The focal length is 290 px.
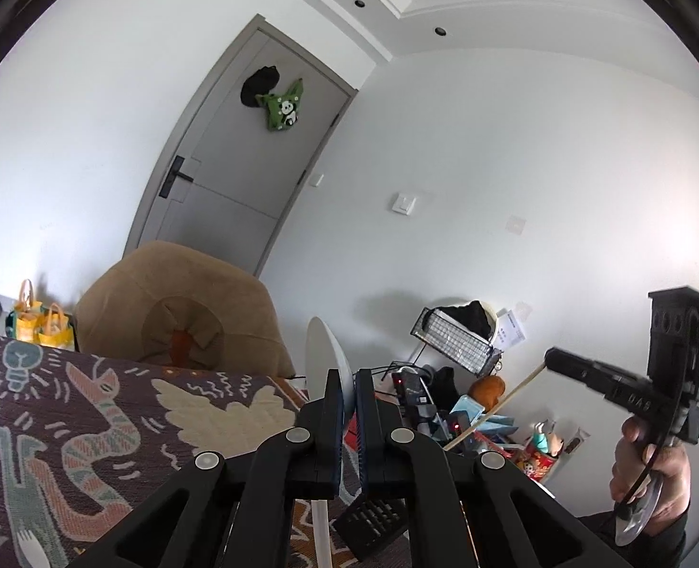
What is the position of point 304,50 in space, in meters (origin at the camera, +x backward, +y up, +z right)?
(-1.280, 1.348, -0.254)

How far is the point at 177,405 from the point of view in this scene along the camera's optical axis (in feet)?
1.185

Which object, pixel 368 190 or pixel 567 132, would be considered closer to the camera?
pixel 567 132

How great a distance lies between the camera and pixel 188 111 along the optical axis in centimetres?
110.5

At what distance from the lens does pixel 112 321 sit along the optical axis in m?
0.473

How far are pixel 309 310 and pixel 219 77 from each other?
1.295m

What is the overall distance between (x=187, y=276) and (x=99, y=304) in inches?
8.90

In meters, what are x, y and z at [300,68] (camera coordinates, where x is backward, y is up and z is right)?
(-1.335, 1.238, -0.272)

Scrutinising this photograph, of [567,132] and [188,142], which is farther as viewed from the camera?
[188,142]

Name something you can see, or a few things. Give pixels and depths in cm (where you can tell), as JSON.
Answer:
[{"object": "patterned cloth", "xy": [83, 423]}, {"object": "grey door", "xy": [245, 161], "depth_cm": 142.6}, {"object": "white plate", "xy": [324, 356]}, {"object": "brown cushion chair", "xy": [178, 304], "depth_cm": 59.3}, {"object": "white fork", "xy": [31, 552]}, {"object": "small black holder", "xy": [369, 523], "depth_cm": 25.7}]

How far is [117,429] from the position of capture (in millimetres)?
249

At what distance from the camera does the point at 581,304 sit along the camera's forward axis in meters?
0.638

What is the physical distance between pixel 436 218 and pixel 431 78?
87.5 cm

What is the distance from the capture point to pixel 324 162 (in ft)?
5.335

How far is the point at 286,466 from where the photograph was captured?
2.43 inches

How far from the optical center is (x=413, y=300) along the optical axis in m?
1.017

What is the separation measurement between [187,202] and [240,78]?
28.12 inches

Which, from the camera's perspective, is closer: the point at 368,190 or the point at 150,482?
the point at 150,482
